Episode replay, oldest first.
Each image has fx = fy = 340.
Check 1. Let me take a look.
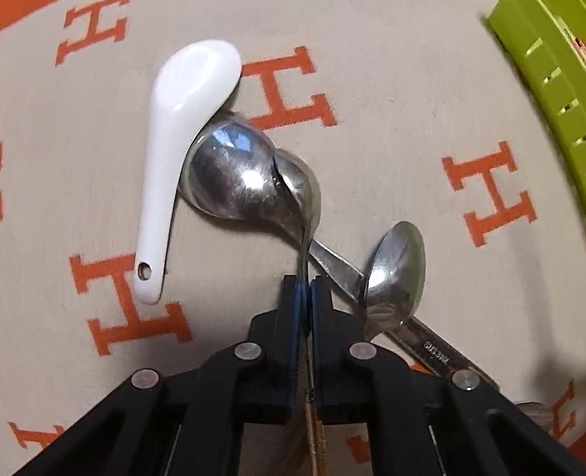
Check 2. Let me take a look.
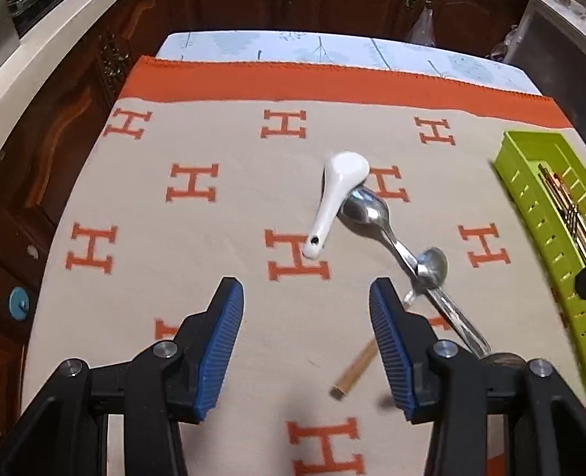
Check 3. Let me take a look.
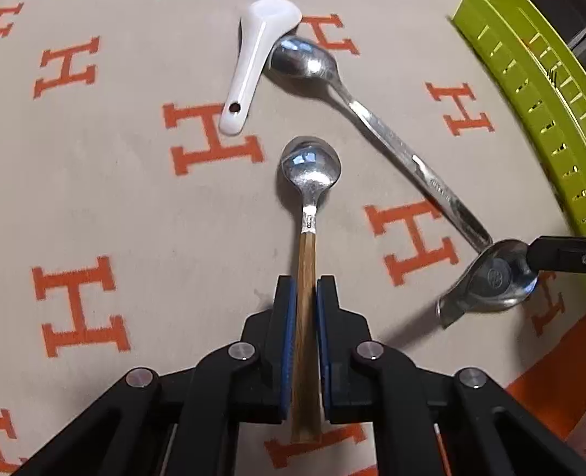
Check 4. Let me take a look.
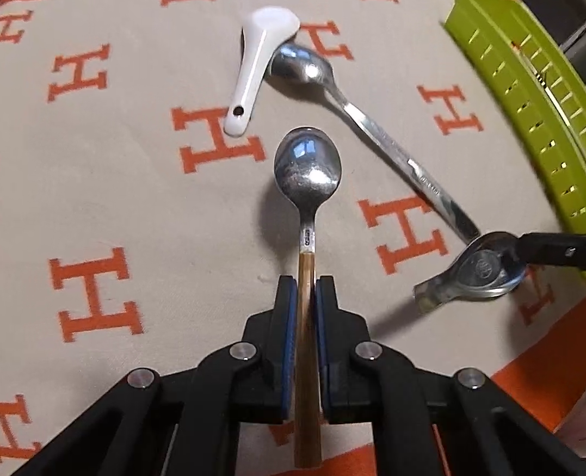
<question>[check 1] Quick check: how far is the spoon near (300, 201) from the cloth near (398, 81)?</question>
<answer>roughly 3 in</answer>
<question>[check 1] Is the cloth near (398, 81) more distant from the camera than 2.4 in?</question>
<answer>yes</answer>
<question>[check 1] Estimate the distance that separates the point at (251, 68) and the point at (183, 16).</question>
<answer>roughly 2 in</answer>
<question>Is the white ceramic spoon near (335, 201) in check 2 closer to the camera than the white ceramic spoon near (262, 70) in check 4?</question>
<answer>no</answer>
